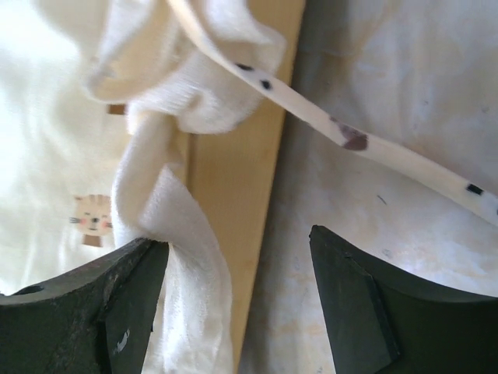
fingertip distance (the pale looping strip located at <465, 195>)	10.6 centimetres
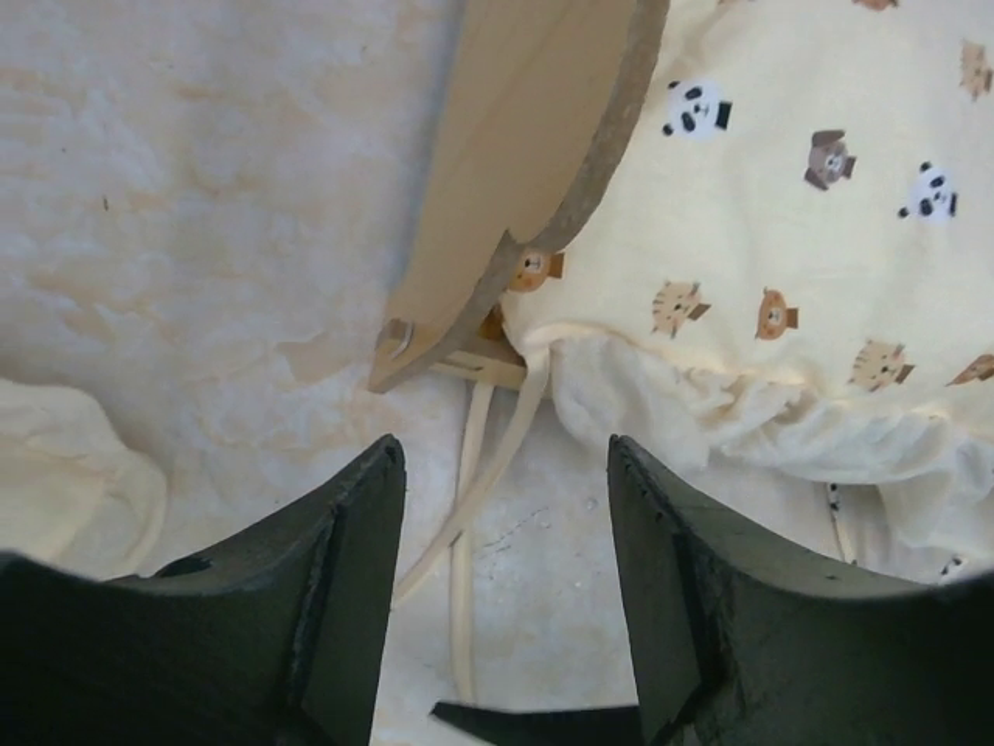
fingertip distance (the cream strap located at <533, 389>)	14.0 centimetres
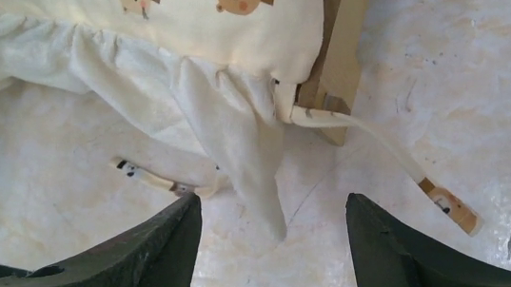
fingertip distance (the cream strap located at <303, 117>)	5.7 centimetres
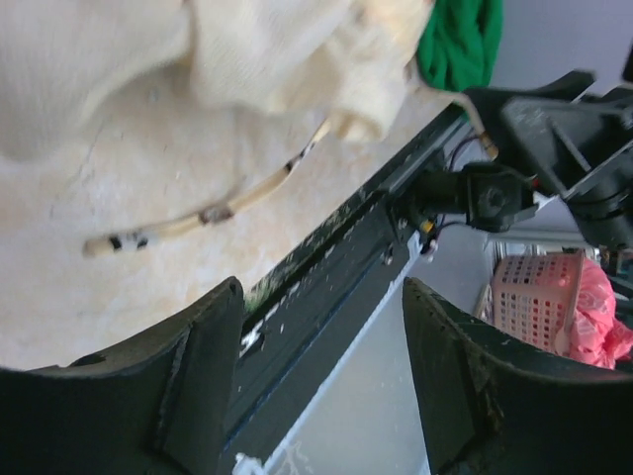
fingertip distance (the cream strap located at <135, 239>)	15.4 centimetres
